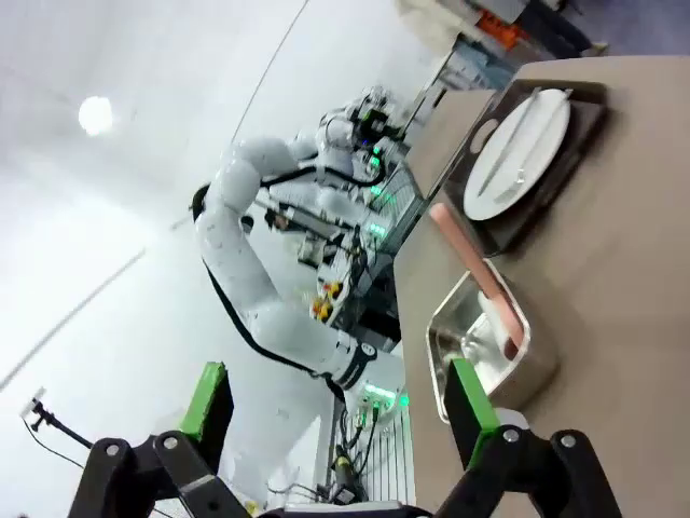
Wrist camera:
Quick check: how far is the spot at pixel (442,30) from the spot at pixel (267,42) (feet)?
6 ft.
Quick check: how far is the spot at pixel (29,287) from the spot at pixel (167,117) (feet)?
8 ft.
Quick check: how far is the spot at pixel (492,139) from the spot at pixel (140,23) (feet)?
14 ft.
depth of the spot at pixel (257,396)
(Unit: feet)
10 ft.
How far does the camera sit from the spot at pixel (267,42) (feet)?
11 ft.
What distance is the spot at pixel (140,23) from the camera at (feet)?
10 ft.
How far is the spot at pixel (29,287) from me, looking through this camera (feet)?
8 ft.
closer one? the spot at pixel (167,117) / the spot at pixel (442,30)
The spot at pixel (442,30).
